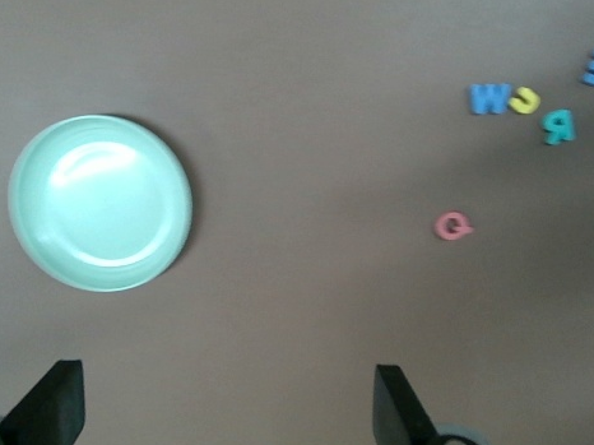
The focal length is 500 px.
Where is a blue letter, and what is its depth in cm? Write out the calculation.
Position in the image: (488, 97)
Opposite edges: (471, 100), (508, 98)
Apparent span = sqrt((508 - 471)^2 + (100 - 98)^2) = 37 px
Physical span: about 4.0 cm
Depth = focal length * physical span / apparent span = 500 * 4.0 / 37 = 54.1 cm
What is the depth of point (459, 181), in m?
0.554
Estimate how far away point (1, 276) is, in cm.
59.2
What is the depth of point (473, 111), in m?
0.537
